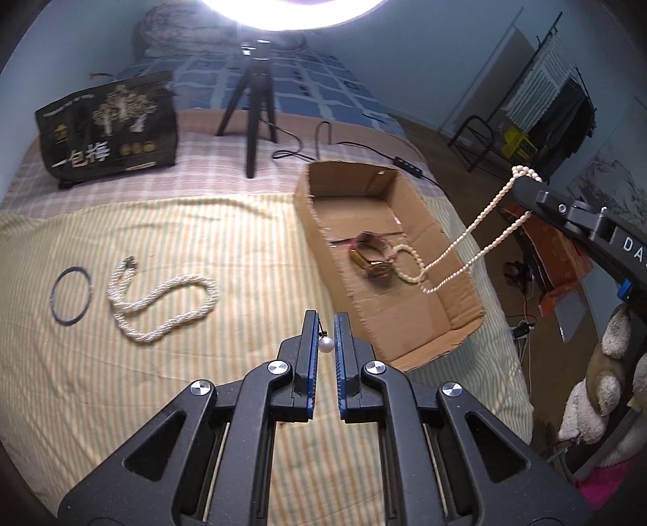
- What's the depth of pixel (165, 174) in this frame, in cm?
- The camera sees pixel (165, 174) at a depth of 29.5 cm.
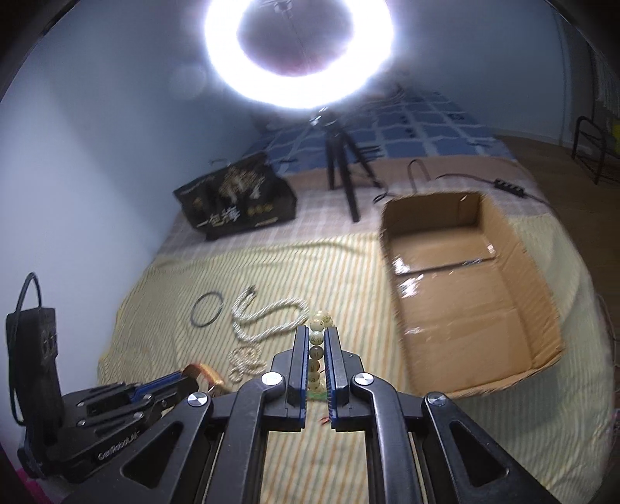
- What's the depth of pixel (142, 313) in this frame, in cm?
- The camera sees pixel (142, 313) at a depth of 42.7 cm.
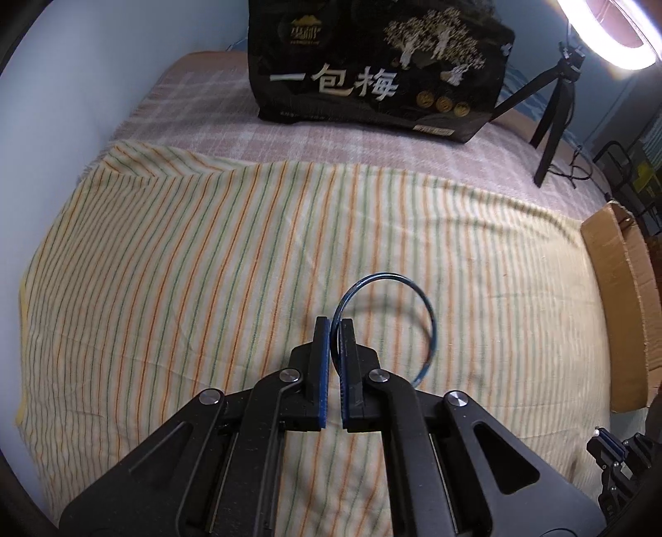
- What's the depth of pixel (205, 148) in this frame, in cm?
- The camera sees pixel (205, 148) at a depth of 18.9 cm.
